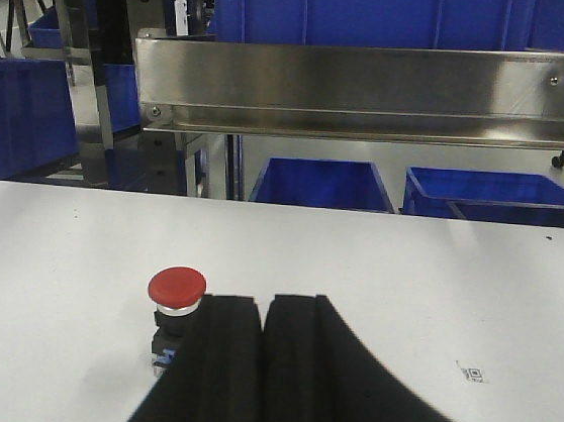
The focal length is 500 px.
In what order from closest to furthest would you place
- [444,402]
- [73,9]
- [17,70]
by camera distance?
[444,402], [73,9], [17,70]

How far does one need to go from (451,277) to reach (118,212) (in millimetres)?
351

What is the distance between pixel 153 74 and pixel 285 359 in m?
0.514

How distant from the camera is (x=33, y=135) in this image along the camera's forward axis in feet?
2.594

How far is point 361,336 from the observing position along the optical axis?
1.279 ft

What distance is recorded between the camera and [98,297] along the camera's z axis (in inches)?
16.64

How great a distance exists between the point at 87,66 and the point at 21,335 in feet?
1.321

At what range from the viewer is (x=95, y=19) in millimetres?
664

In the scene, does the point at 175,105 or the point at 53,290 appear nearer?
the point at 53,290

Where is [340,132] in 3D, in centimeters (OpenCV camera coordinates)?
(6.5, -8.9, 56.9)

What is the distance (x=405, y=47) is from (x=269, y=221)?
0.770 ft

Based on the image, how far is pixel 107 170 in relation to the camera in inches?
28.55

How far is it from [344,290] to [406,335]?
6.9 cm

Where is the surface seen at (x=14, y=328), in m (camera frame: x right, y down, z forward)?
(-0.209, 0.092, 0.389)

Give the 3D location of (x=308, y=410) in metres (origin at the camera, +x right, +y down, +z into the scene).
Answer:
(0.004, 0.031, 0.078)

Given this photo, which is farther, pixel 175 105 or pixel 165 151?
pixel 165 151

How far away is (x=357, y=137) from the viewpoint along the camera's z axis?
22.56 inches

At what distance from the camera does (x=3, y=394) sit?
334 millimetres

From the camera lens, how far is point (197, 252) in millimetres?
484

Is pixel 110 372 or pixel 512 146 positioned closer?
pixel 110 372

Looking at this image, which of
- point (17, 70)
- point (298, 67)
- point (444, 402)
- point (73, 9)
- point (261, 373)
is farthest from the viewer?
point (17, 70)

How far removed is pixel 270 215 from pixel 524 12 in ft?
1.091

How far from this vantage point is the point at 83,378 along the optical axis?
349 millimetres
